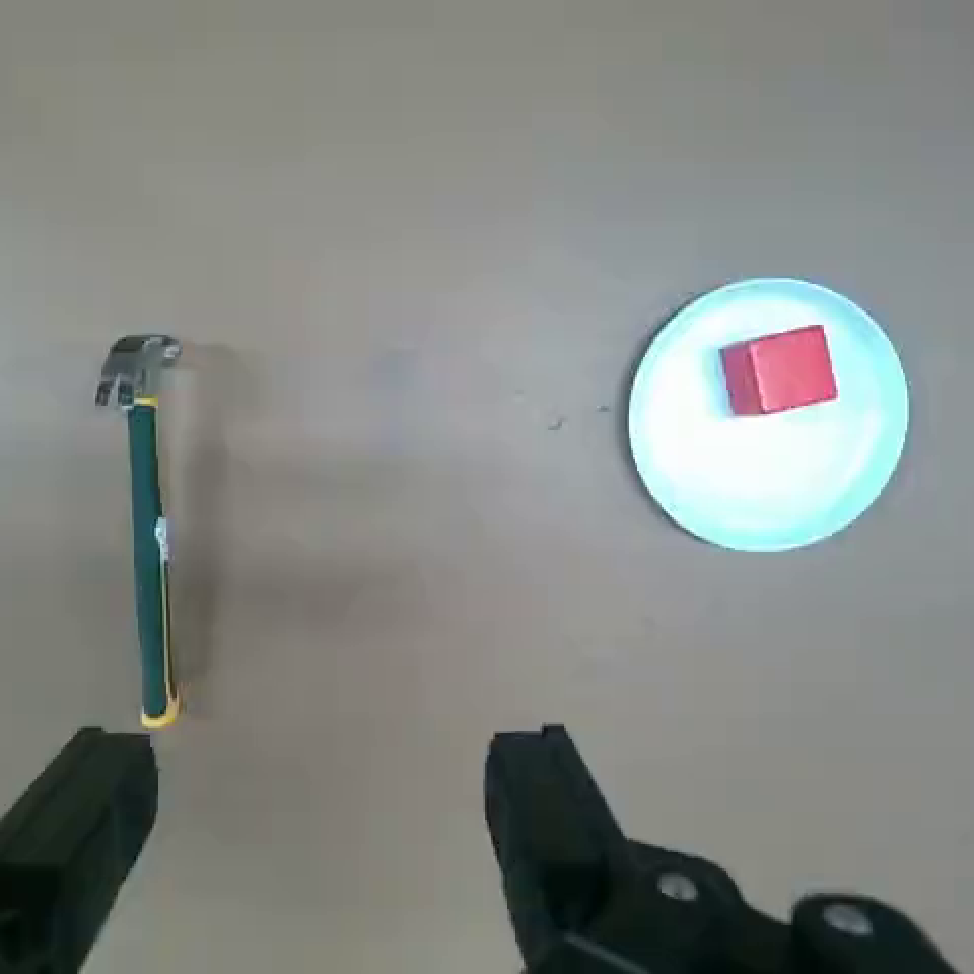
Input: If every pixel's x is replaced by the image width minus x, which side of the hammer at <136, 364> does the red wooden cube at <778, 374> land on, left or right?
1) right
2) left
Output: 2
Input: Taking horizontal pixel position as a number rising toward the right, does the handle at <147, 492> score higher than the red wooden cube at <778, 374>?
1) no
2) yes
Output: 1
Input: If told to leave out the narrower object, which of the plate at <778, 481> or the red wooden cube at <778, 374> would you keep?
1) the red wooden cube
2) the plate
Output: 2
